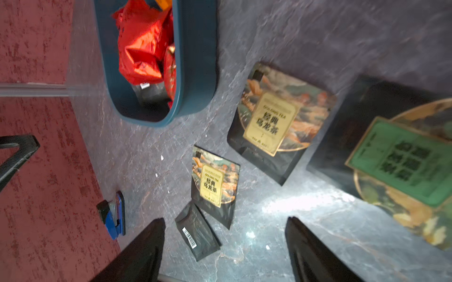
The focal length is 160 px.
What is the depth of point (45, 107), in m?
0.640
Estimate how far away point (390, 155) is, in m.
0.108
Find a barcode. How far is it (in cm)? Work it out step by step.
Position in the image: (189, 238)
Edge pixels: (184, 227), (194, 247)
Span in pixels = sqrt((194 - 184)^2 + (247 - 227)^2) = 22 px
True span ≈ 3.8 cm
Distance from the camera = focal length * true span / span in pixels = 160 * 3.8 / 22 = 27.6 cm
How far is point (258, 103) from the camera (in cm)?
15.8
